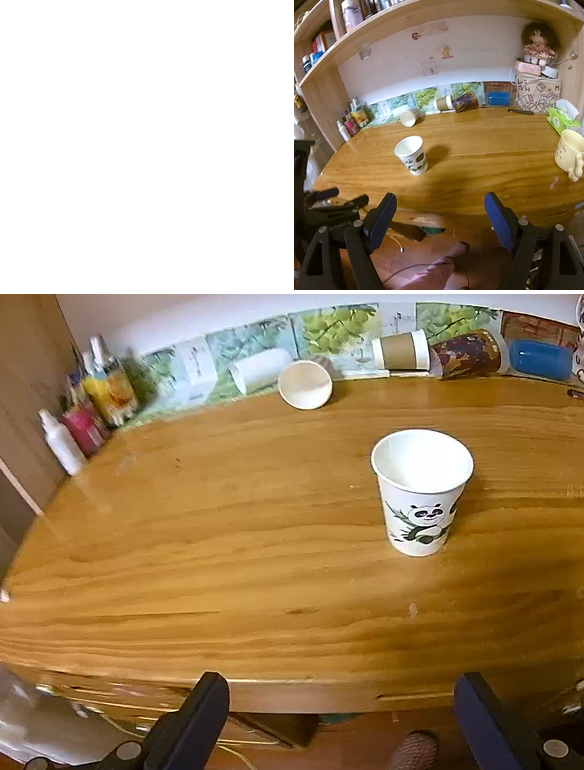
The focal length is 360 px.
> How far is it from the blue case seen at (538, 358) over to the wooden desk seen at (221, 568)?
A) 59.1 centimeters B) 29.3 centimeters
A
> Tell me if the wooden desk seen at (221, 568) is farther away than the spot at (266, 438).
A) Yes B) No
B
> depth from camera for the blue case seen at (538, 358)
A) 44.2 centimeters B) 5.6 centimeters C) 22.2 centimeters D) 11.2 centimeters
A
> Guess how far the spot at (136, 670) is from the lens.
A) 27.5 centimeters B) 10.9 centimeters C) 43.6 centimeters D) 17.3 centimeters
A
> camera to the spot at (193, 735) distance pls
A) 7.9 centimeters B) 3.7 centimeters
A
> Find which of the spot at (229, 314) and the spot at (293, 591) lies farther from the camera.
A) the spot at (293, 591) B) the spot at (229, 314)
B
